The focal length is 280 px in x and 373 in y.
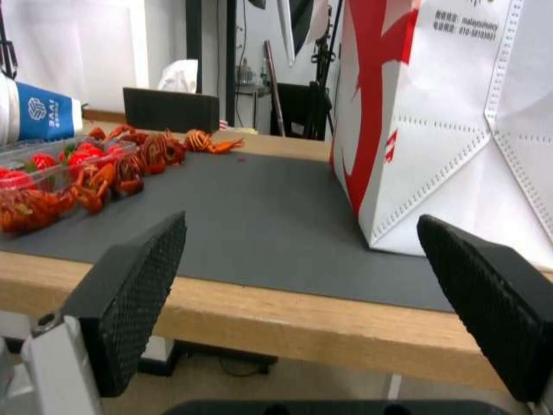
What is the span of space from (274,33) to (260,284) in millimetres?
2798

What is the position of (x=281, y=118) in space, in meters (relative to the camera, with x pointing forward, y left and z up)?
(2.539, -0.033, 0.604)

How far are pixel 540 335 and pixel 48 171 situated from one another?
37.5 centimetres

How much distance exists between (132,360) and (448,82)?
256 mm

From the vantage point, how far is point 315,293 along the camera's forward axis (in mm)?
202

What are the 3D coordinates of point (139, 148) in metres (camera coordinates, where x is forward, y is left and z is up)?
(0.436, 0.218, 0.069)

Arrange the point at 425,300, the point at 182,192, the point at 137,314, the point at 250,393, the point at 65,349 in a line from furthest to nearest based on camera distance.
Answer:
1. the point at 250,393
2. the point at 182,192
3. the point at 425,300
4. the point at 137,314
5. the point at 65,349

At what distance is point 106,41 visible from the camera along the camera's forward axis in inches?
30.22

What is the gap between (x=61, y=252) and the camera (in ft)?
0.771

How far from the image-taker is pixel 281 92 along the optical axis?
2757 millimetres

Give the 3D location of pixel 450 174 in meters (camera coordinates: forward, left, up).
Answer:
(0.242, -0.150, 0.021)

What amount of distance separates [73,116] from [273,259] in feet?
1.698

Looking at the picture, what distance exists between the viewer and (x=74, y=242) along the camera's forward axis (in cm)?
25.0

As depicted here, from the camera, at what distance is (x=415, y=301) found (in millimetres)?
202

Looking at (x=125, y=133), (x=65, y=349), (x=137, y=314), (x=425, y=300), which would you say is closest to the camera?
(x=65, y=349)

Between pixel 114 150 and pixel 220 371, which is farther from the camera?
pixel 220 371

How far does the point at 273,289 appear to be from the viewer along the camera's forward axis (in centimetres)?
20.3

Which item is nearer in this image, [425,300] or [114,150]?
[425,300]

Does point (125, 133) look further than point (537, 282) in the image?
Yes

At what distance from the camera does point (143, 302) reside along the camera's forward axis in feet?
0.290

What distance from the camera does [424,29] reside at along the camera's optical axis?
0.215m

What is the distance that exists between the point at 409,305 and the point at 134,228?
255mm

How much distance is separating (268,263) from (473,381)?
149 millimetres
